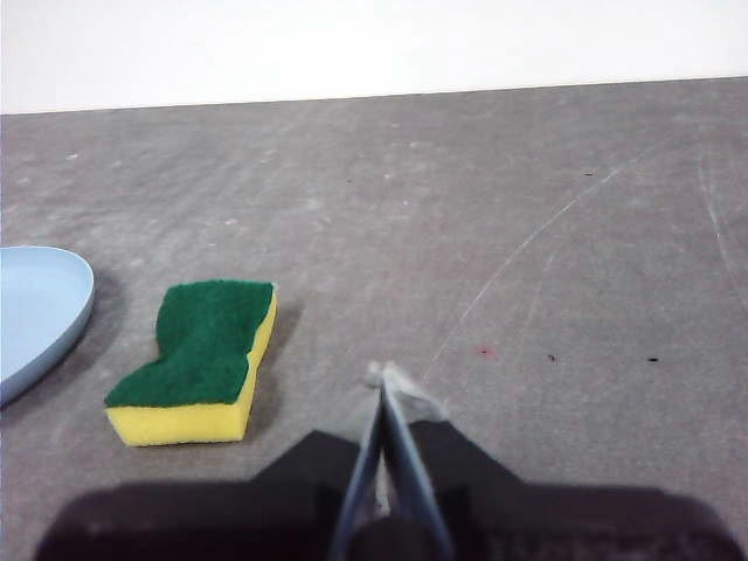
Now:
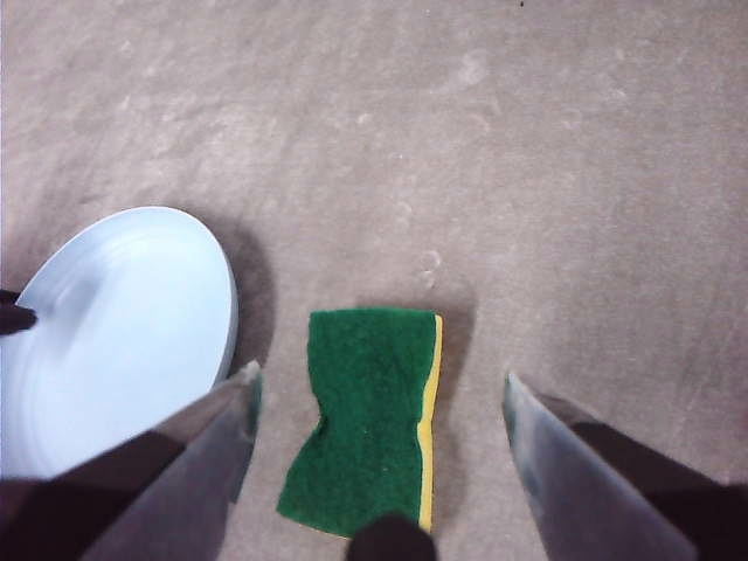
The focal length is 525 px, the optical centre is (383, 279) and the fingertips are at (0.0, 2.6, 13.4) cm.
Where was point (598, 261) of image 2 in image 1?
[388, 284]
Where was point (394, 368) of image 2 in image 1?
[235, 313]
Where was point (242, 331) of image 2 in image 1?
[87, 333]
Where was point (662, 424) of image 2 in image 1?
[425, 356]
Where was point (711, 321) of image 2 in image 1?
[455, 307]
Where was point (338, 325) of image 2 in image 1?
[193, 289]
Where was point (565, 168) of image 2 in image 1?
[371, 245]
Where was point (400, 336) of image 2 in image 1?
[244, 293]
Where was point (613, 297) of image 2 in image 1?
[396, 300]
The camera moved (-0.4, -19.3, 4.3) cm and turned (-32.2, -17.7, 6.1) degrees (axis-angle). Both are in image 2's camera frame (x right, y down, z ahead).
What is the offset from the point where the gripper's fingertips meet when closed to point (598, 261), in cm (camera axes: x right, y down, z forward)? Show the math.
Match in image 1: (388, 284)
Lens distortion: small
Without the rotation = (388, 284) rotated by (32.2, 17.7, -6.1) degrees = (559, -68)
Disparity in y = -68 − 261 = -329 px
Pixels from centre = -68 − 279 = -347 px
Depth = (focal length × move down − pixels from centre × move ahead) ÷ disparity = (525 × (-19.3) − (-347) × 4.3) ÷ (-329) = (-10132.5 − (-1492.1)) ÷ (-329) = -8640.4 ÷ (-329) = 26.3 cm
Right of the camera = (x − centre x) × depth ÷ focal length = (598 − 383) × 26.3 ÷ 525 = 10.8 cm
Down from the camera = (y − centre y) × depth ÷ focal length = (261 − 279) × 26.3 ÷ 525 = -0.9 cm
Offset = (right, down, depth) − fingertips = (10.8, -0.9, 26.3) − (0.0, 2.6, 13.4) = (10.8, -3.5, 12.9) cm
Between the fingers? no
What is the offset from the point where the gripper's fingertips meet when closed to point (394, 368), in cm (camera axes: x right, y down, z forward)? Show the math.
Match in image 1: (235, 313)
Lens distortion: small
Without the rotation = (235, 313) rotated by (32.2, 17.7, -6.1) degrees = (385, 6)
Disparity in y = 6 − 368 = -362 px
Pixels from centre = 6 − 279 = -273 px
Depth = (focal length × move down − pixels from centre × move ahead) ÷ disparity = (525 × (-19.3) − (-273) × 4.3) ÷ (-362) = (-10132.5 − (-1173.9)) ÷ (-362) = -8958.6 ÷ (-362) = 24.7 cm
Right of the camera = (x − centre x) × depth ÷ focal length = (394 − 383) × 24.7 ÷ 525 = 0.5 cm
Down from the camera = (y − centre y) × depth ÷ focal length = (368 − 279) × 24.7 ÷ 525 = 4.2 cm
Offset = (right, down, depth) − fingertips = (0.5, 4.2, 24.7) − (0.0, 2.6, 13.4) = (0.5, 1.6, 11.3) cm
Between the fingers? no
